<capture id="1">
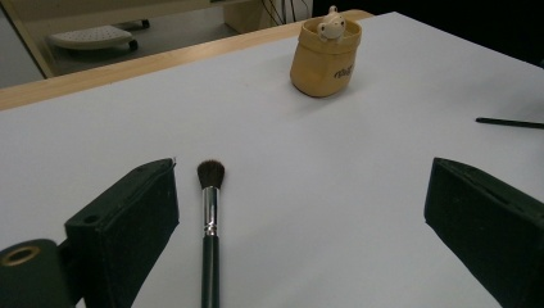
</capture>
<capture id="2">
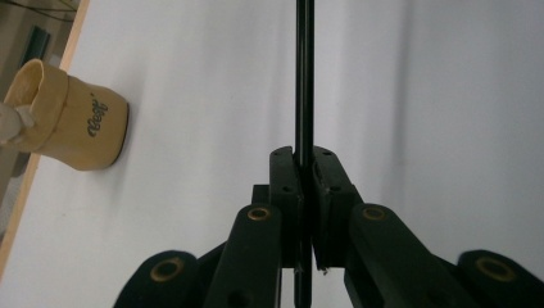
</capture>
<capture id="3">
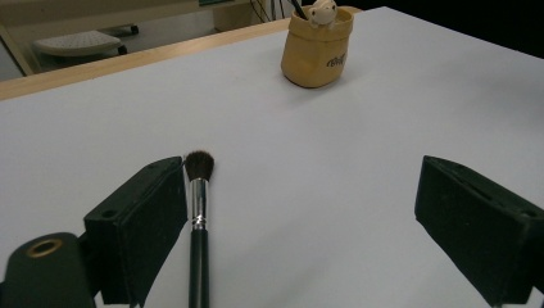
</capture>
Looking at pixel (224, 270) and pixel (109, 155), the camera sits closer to pixel (224, 270).
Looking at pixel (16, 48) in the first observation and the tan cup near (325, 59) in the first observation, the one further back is pixel (16, 48) in the first observation.
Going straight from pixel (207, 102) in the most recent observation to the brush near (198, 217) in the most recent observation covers 164 mm.
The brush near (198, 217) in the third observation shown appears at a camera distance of 200 mm.
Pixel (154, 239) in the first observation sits 80 mm from the camera.
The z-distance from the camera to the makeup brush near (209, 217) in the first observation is 221 mm.
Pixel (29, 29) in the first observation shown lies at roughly 1089 mm from the camera.
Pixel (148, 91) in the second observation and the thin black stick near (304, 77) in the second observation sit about 236 mm from each other.
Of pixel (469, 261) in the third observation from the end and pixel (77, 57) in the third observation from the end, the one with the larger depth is pixel (77, 57) in the third observation from the end.
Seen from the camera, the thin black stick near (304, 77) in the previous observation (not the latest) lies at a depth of 85 mm.
